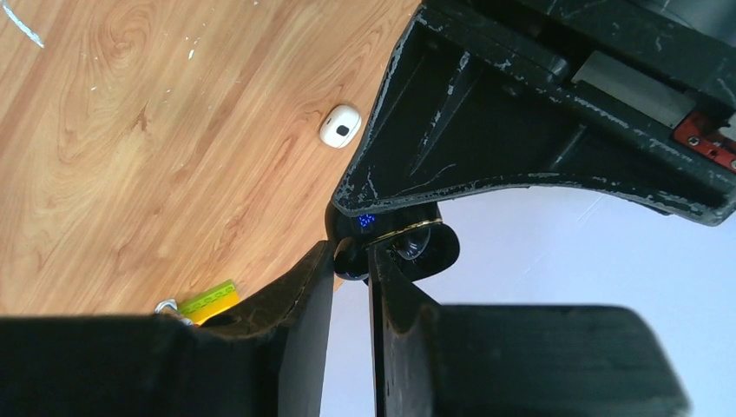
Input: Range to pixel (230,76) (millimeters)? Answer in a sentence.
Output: The distance from the camera to pixel (230,76) is 350 mm.
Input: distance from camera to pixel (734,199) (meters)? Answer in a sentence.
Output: The camera is separated from pixel (734,199) by 0.081 m.
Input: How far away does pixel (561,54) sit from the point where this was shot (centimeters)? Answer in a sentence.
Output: Pixel (561,54) lies at roughly 9.9 cm from the camera.
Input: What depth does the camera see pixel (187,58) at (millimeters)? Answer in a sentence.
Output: The camera is separated from pixel (187,58) by 316 mm.
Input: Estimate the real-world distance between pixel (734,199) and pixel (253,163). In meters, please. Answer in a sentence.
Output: Measured in 3D, the distance from pixel (734,199) to pixel (253,163) is 0.416 m.
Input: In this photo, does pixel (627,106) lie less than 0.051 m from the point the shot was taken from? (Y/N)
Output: N
